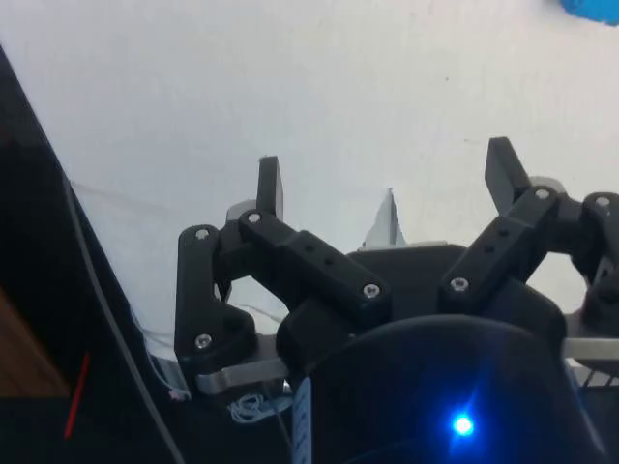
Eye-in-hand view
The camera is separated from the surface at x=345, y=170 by 67 centimeters.
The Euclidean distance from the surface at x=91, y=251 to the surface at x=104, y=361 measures 46 centimeters.
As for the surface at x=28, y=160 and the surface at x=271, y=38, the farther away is the surface at x=28, y=160.
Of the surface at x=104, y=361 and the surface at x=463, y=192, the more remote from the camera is the surface at x=104, y=361.
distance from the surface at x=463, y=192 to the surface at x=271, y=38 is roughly 30 centimeters
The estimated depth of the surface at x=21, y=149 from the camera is 85 centimeters.
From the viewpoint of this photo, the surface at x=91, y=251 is 78 centimeters away.
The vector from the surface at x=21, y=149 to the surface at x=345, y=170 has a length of 49 centimeters.
